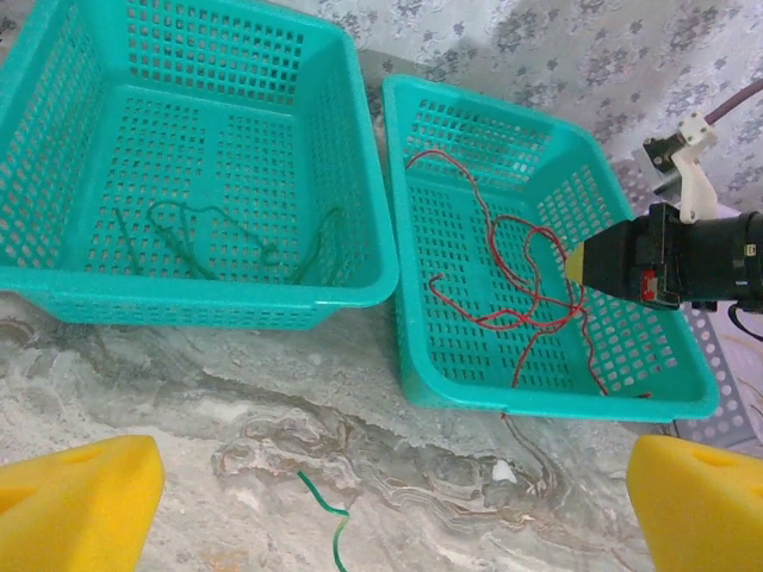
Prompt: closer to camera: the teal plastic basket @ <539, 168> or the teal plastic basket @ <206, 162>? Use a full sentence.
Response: Between the teal plastic basket @ <539, 168> and the teal plastic basket @ <206, 162>, the one closer to the camera is the teal plastic basket @ <206, 162>.

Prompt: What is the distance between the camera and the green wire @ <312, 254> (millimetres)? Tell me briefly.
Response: The green wire @ <312, 254> sits 430 millimeters from the camera.

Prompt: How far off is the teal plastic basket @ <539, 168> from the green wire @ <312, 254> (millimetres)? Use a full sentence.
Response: A string stretched from the green wire @ <312, 254> to the teal plastic basket @ <539, 168> would measure 309 millimeters.

